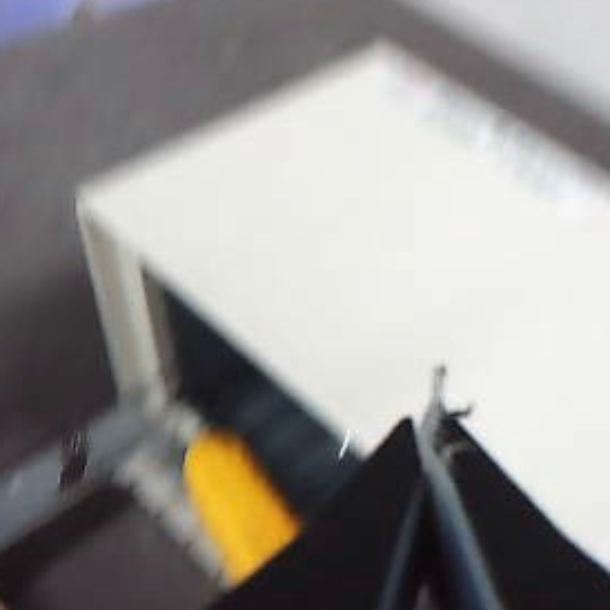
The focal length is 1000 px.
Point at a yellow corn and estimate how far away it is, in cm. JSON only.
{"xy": [237, 504], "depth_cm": 47.4}
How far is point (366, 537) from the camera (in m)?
0.095
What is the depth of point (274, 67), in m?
0.909
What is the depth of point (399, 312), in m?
0.433
